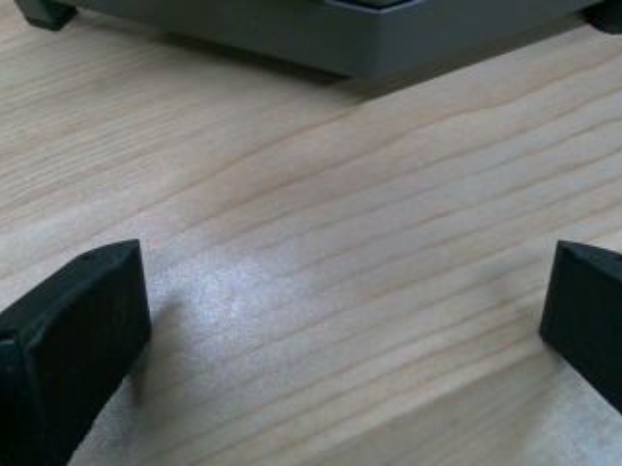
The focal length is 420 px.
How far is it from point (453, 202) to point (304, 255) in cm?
5.8

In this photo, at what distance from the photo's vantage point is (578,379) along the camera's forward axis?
0.411 feet

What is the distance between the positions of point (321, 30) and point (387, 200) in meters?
0.065

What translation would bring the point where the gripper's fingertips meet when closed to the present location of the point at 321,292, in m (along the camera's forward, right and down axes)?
(0.024, -0.004, 0.012)

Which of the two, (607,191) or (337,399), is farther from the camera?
(607,191)

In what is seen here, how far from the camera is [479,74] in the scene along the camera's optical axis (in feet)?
0.605

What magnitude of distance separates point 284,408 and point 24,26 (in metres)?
0.211

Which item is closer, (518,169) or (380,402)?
(380,402)

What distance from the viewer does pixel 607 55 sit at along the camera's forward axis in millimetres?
191

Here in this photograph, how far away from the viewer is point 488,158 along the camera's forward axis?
16.4cm

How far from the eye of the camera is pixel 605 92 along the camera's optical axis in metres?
0.180

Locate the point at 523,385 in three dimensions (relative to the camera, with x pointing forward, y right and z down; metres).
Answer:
(0.125, 0.063, 0.045)

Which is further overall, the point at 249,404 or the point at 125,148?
the point at 125,148

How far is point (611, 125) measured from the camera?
6.77 inches

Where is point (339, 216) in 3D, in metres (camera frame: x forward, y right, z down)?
(0.151, 0.010, -0.006)

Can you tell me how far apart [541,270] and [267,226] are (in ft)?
0.307

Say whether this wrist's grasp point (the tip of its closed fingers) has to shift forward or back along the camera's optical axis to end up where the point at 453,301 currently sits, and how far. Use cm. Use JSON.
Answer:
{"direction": "forward", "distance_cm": 2.3}

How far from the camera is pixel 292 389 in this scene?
0.123 meters

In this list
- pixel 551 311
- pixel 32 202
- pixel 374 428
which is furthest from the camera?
pixel 32 202

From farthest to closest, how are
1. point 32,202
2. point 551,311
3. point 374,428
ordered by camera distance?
point 32,202 > point 374,428 > point 551,311

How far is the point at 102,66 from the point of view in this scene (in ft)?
0.604

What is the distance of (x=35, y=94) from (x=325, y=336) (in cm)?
15.9

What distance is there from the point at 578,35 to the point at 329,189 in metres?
0.144

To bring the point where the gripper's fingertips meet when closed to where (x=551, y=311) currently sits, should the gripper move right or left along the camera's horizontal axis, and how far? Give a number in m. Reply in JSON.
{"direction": "right", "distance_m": 0.047}

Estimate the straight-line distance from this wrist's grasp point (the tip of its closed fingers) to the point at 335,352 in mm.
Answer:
32

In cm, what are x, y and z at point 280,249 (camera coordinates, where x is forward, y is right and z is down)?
(14.4, -1.0, 0.6)

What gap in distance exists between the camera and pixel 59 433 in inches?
2.62
